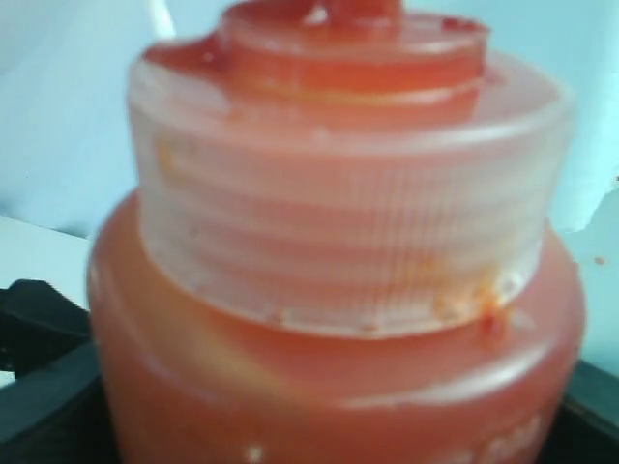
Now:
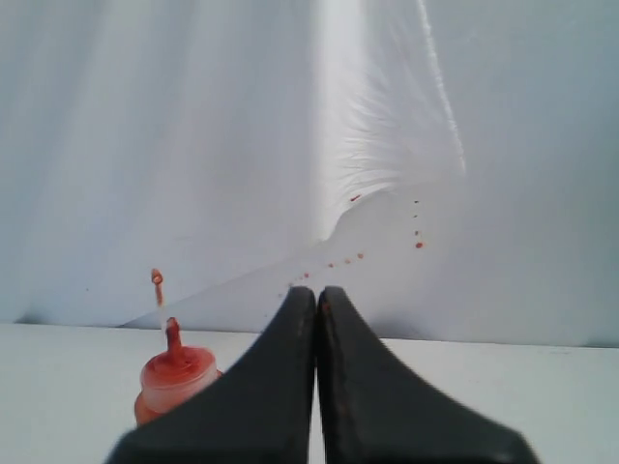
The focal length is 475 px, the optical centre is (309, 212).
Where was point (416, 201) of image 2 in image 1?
out of view
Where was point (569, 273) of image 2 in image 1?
out of view
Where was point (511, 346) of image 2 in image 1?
out of view
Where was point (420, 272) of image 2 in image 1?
out of view
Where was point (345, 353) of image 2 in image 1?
on the gripper
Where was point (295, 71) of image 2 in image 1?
out of view
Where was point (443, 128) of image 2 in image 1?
out of view
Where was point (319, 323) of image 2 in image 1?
on the gripper
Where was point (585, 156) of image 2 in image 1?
out of view
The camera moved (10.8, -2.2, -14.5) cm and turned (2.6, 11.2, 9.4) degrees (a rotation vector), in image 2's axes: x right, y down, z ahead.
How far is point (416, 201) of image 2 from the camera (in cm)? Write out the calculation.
Same point in image 1: out of view, so can't triangulate
Estimated depth ~ 61.6 cm
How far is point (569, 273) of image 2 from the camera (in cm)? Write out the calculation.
Same point in image 1: out of view, so can't triangulate
Estimated depth ~ 60.0 cm
